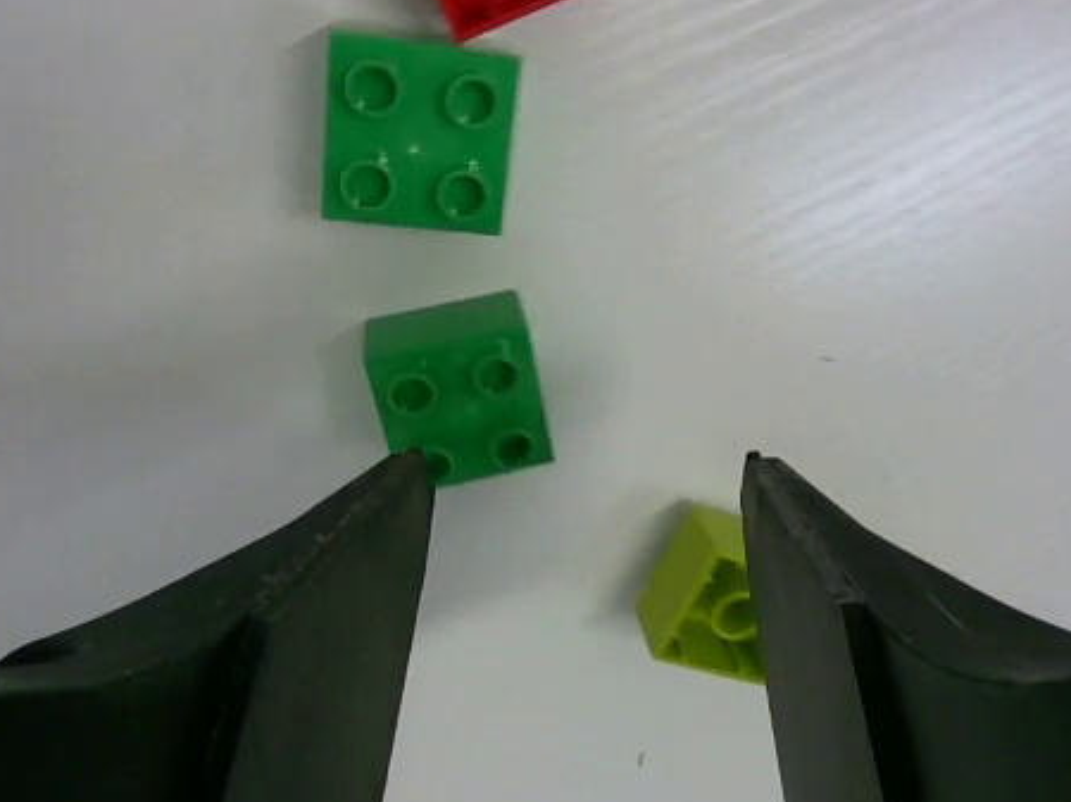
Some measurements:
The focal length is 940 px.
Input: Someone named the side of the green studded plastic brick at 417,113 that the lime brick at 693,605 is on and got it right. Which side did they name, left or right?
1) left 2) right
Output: 2
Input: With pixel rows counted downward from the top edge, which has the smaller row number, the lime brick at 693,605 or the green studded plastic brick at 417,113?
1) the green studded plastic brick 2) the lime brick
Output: 1
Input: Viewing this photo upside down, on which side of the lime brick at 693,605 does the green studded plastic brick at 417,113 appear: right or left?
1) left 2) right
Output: 2
